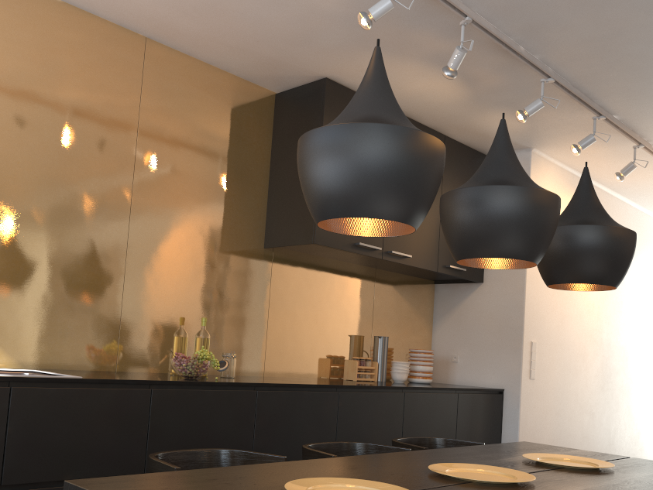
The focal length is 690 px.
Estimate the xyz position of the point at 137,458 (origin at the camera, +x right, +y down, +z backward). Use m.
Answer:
(-0.84, 0.95, -2.98)

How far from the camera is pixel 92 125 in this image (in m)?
3.72

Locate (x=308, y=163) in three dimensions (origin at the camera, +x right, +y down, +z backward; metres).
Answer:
(-0.05, -0.21, -1.82)

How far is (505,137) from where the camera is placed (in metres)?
2.44

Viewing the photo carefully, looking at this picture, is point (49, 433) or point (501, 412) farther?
point (501, 412)

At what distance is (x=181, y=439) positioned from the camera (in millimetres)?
3149

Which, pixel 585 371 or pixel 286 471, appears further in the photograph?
pixel 585 371

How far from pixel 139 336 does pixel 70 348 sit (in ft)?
1.32

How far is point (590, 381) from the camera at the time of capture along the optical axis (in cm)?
610

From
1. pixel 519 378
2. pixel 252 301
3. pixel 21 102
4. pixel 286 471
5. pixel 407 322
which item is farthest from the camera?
pixel 407 322

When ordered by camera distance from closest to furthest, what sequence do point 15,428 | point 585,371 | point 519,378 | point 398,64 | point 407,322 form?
point 15,428, point 398,64, point 519,378, point 407,322, point 585,371

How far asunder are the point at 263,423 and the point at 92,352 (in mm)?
991

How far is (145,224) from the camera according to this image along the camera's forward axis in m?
3.90

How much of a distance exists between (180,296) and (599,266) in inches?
92.6

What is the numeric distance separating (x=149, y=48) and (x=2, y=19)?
819mm

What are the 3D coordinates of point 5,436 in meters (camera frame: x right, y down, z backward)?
(-1.24, 0.74, -2.59)

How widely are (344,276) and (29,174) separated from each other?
2372 millimetres

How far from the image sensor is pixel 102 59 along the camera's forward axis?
3.79 meters

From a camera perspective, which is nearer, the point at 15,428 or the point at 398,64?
the point at 15,428

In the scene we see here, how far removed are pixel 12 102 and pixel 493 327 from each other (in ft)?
12.4

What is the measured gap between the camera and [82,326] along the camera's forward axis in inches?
141

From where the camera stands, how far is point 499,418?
5.21 meters

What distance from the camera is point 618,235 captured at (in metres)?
2.73
